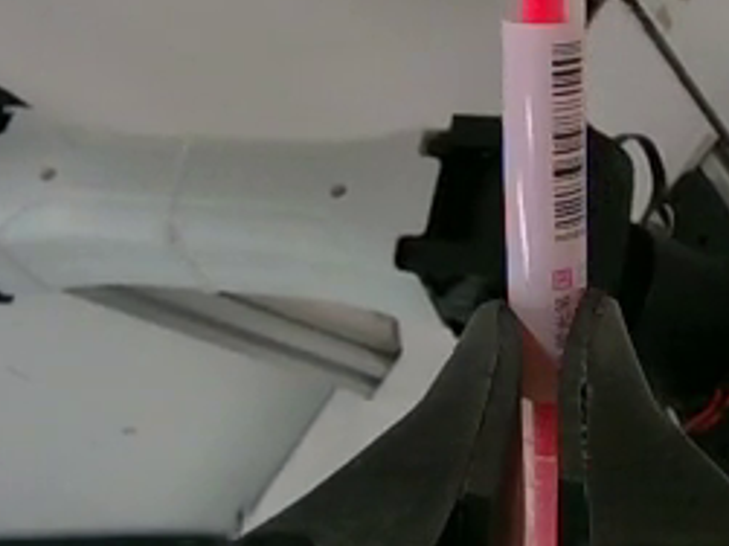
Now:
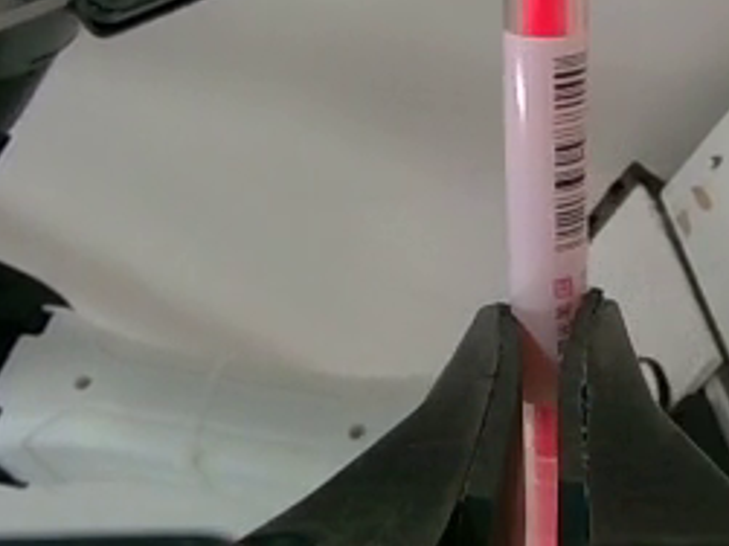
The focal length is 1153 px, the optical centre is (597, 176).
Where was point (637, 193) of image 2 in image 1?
[611, 3]
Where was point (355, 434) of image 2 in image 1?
[333, 187]
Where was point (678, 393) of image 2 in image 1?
[673, 174]
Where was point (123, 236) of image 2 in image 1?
[68, 78]
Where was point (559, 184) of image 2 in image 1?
moved
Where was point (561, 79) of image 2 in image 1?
moved
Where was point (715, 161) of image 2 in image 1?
out of view
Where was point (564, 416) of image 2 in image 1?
on the gripper
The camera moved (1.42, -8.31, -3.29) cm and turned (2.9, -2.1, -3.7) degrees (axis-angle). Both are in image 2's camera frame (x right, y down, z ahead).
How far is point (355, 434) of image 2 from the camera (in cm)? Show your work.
In image 1: (333, 187)
Lens distortion: small
With the camera's turn undone = (333, 187) rotated by (-2.9, 2.1, 3.7) degrees = (375, 229)
Parallax in y = 229 - 434 = -205 px
Pixels from centre = 229 - 176 = 53 px
Depth = (focal length * move down - pixels from centre * move ahead) / parallax = (1153 * (-8.31) - 53 * (-3.29)) / (-205) = (-9581.43 - (-174.37)) / (-205) = -9407.06 / (-205) = 45.9 cm
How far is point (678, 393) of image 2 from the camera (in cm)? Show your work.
In image 1: (673, 174)
Lens distortion: small
With the camera's turn undone = (673, 174) rotated by (-2.9, 2.1, 3.7) degrees = (714, 239)
Parallax in y = 239 - 393 = -154 px
Pixels from centre = 239 - 176 = 63 px
Depth = (focal length * move down - pixels from centre * move ahead) / parallax = (1153 * (-8.31) - 63 * (-3.29)) / (-154) = (-9581.43 - (-207.27)) / (-154) = -9374.16 / (-154) = 60.9 cm
